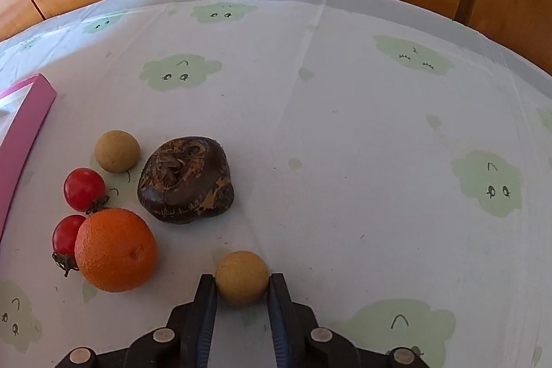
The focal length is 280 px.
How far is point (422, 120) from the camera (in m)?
0.145
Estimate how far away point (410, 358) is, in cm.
6.2
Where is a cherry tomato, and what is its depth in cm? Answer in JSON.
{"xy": [65, 232], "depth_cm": 12.4}
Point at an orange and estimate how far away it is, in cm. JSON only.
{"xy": [115, 247], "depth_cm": 10.8}
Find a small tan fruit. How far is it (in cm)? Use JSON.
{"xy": [241, 275], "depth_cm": 10.9}
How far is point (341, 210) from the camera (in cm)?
13.2
